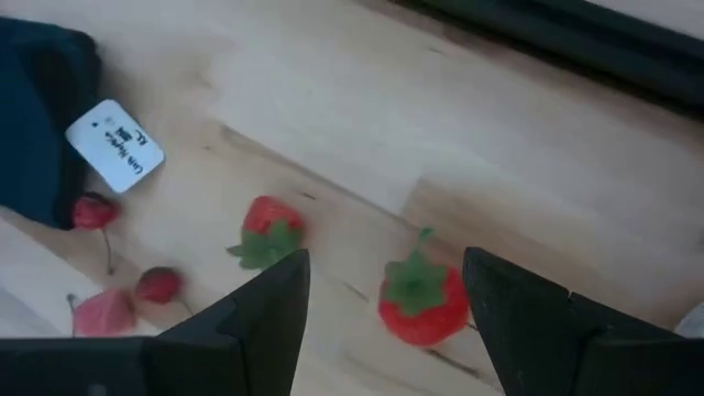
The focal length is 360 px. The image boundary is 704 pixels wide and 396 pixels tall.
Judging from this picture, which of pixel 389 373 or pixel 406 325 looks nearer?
pixel 406 325

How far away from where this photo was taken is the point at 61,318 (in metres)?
0.237

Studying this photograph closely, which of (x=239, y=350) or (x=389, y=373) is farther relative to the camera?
(x=389, y=373)

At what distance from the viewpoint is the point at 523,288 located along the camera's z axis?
7.6 centimetres

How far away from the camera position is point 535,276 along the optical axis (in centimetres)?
8.4

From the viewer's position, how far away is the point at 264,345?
66mm

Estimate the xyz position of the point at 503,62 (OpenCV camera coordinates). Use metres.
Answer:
(0.071, -0.065, 0.167)

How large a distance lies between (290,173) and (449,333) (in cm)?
11.2

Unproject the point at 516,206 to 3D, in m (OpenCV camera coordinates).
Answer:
(0.076, 0.003, 0.167)

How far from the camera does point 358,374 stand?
187mm

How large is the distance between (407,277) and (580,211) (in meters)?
0.085

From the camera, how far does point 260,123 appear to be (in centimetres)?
19.9

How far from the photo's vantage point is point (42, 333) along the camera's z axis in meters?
0.242

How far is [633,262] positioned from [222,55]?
0.232 meters

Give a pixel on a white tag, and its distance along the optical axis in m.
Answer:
(116, 144), 0.211 m

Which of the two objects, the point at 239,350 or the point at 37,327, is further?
the point at 37,327

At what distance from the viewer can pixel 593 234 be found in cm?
15.9

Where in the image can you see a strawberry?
[266,232]

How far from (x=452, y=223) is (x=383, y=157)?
4.7 centimetres
